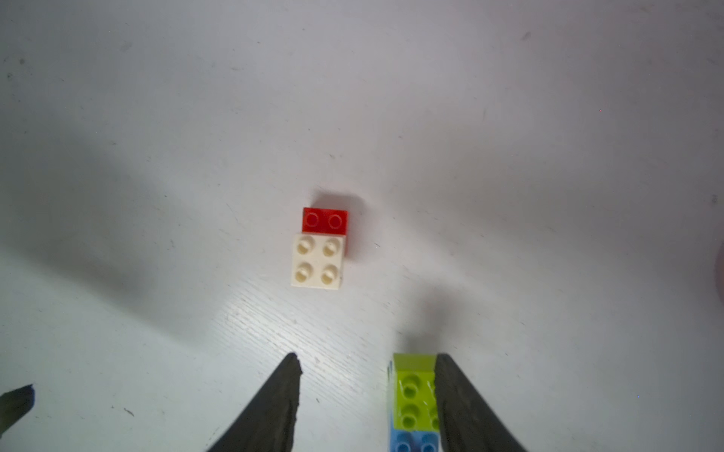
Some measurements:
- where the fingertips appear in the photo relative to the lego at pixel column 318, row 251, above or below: below
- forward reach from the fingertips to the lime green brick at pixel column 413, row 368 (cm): 3.2
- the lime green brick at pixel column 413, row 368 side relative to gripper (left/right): right
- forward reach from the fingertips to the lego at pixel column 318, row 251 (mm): 70
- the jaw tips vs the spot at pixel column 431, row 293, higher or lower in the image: lower
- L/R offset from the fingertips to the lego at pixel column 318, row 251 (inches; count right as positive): -1.1
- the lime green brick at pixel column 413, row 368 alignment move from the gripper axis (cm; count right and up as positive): 2.9, -4.3
